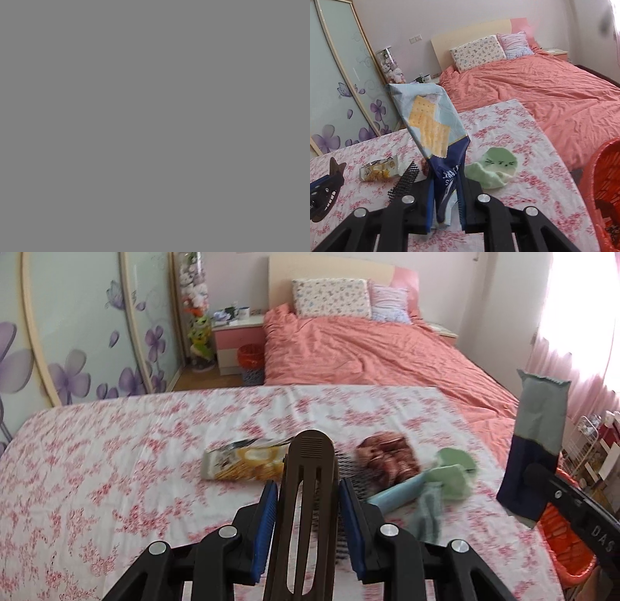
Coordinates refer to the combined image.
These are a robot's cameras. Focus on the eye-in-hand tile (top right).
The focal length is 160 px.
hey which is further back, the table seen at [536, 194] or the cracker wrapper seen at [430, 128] The table.
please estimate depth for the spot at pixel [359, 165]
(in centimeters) 39.3 cm.
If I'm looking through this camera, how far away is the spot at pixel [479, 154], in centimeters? 31.8 cm.
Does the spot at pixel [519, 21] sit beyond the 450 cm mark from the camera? No.
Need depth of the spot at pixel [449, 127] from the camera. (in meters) 0.116 m.
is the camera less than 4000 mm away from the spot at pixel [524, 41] Yes.
